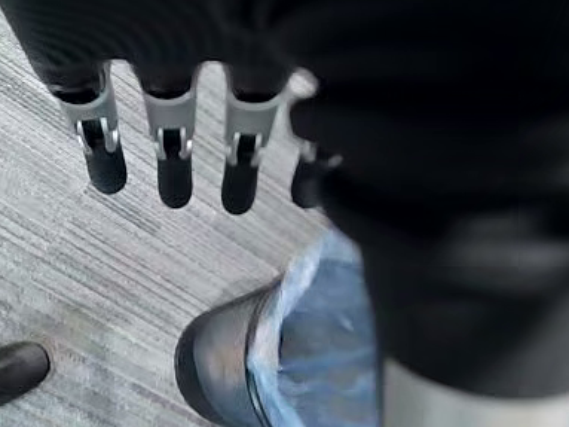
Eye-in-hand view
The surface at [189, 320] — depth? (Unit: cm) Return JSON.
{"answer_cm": 63.2}
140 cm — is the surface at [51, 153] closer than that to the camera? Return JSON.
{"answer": true}
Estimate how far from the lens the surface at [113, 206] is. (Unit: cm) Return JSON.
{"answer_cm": 61.9}
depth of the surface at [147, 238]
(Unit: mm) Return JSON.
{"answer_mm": 631}
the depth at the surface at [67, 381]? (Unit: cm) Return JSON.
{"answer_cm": 54.4}
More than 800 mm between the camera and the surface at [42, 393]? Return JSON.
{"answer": false}
